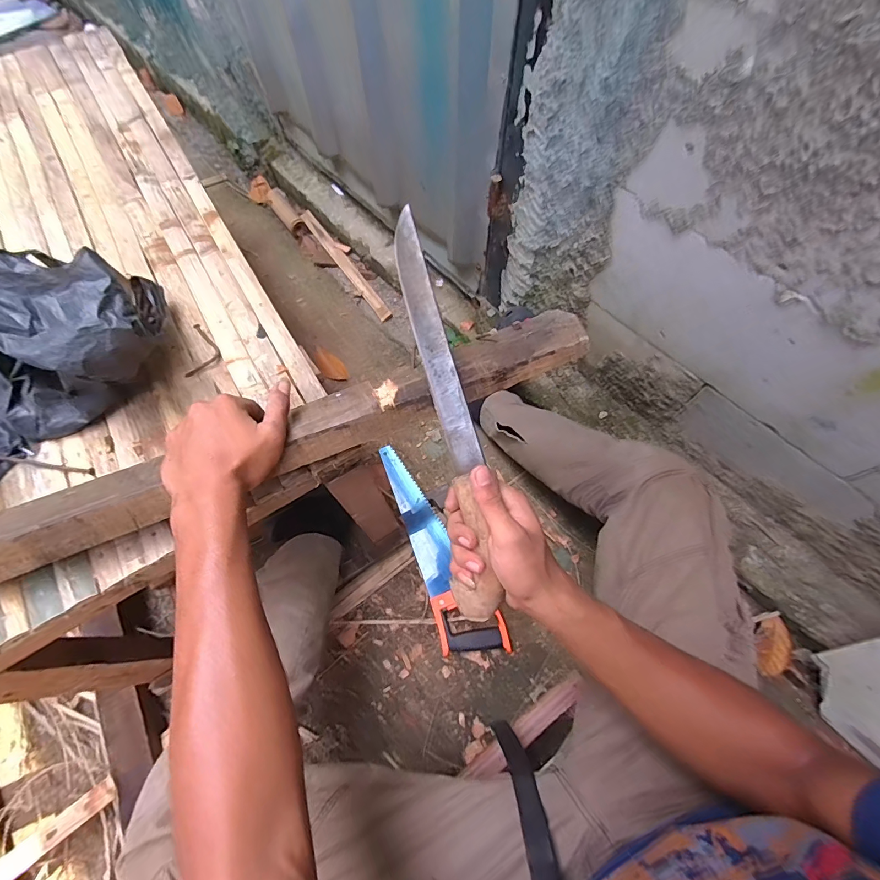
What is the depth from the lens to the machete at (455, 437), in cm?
36.5
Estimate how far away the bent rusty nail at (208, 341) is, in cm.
50.1
